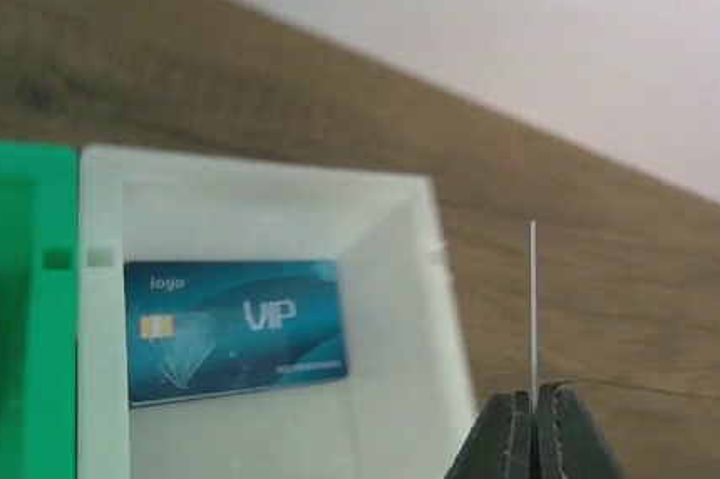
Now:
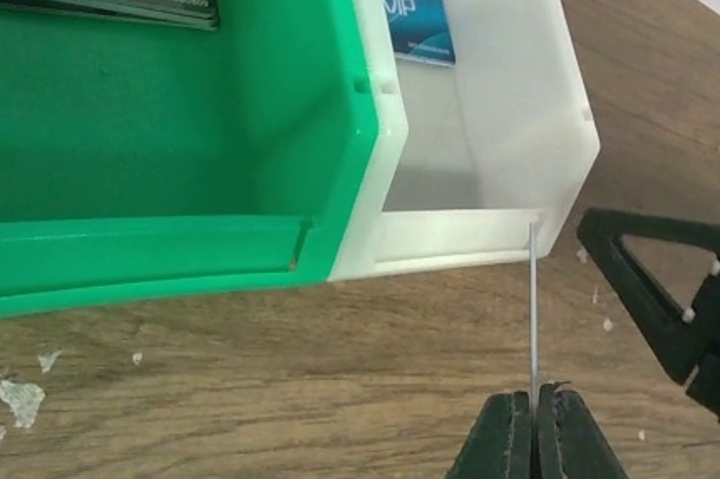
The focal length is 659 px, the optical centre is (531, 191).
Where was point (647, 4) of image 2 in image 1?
[633, 221]
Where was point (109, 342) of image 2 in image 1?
out of view
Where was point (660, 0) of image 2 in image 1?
[652, 212]
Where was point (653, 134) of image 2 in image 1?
[632, 404]
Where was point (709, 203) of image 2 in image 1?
out of view
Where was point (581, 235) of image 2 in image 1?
out of view
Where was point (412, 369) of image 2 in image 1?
out of view
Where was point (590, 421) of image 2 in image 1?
on the gripper
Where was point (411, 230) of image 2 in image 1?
out of view
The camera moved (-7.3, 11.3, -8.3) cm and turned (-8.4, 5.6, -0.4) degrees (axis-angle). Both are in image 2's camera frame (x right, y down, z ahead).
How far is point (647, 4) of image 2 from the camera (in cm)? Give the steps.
Same point in image 1: (633, 221)
Lens distortion: small
Corrected for the turn = (633, 221) rotated by (8.4, -5.6, 0.4) degrees = (568, 125)
Disparity in y = 125 - 4 = 121 px
Pixels from centre = 125 - 191 = -66 px
Depth = (focal length * move down - pixels from centre * move ahead) / disparity = (659 * 11.3 - (-66) * (-8.3)) / 121 = (7446.7 - 547.8) / 121 = 6898.9 / 121 = 57.0 cm
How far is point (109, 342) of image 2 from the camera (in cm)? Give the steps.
Same point in image 1: out of view, so can't triangulate
Depth ~ 21.6 cm
